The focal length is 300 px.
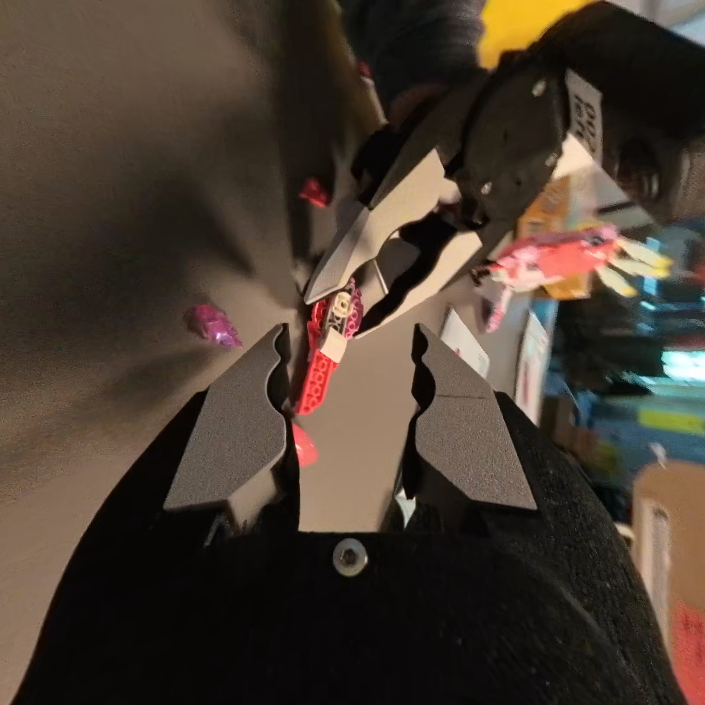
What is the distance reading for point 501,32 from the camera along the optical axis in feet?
0.901

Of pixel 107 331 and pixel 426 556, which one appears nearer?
pixel 426 556

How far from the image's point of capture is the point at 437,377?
0.097 m

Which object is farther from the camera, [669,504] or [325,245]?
[669,504]

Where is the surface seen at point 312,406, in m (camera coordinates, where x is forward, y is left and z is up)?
(0.181, 0.025, -0.033)

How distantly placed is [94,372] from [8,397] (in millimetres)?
23

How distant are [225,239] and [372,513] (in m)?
0.220

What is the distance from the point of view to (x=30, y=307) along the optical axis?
10.4 centimetres

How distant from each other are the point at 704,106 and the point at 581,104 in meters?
0.056

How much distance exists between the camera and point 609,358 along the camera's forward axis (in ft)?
10.414

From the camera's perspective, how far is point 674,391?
4.014m

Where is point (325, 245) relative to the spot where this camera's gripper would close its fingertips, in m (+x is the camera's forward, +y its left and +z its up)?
(0.042, 0.017, 0.057)

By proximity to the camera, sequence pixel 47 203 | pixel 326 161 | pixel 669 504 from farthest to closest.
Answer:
1. pixel 669 504
2. pixel 326 161
3. pixel 47 203

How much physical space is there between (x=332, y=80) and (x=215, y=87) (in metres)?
0.089

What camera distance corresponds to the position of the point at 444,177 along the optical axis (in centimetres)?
16.0

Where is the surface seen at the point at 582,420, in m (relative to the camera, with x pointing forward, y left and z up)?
(4.241, -3.304, -0.971)

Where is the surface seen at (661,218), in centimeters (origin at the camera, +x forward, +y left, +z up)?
(11.2, -11.8, 5.1)

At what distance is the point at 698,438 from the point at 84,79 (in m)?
5.788

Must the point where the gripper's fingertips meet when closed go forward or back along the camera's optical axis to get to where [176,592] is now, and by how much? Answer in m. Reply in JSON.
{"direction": "back", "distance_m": 0.107}

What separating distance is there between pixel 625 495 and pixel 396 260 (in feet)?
16.652

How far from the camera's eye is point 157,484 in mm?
66

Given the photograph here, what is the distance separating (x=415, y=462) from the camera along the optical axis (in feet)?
0.234

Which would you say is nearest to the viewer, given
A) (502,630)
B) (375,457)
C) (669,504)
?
(502,630)

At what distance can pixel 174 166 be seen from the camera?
133 mm

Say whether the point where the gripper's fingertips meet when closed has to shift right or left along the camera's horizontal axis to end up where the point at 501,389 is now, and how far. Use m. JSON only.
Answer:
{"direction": "right", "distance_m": 0.215}

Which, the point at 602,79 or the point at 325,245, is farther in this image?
the point at 325,245

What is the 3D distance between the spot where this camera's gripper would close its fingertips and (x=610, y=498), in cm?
500.9
